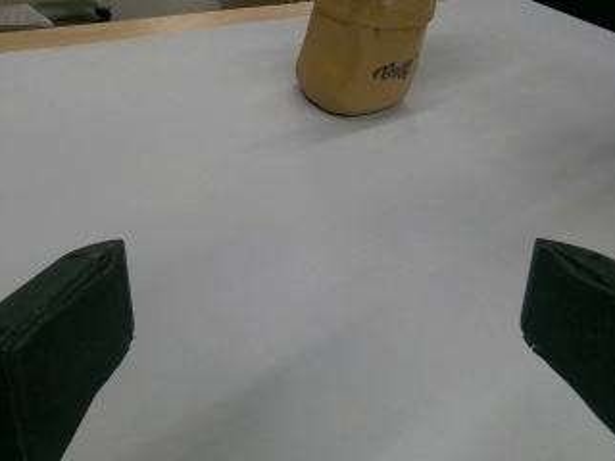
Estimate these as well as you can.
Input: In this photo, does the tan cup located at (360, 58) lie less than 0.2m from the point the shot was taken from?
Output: No
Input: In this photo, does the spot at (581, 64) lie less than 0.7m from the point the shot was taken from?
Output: Yes
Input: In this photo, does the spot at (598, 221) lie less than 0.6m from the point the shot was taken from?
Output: Yes
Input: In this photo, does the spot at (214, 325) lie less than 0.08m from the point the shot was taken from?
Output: No
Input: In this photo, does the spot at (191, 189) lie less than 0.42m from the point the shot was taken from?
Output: Yes
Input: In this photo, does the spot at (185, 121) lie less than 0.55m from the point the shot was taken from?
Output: Yes
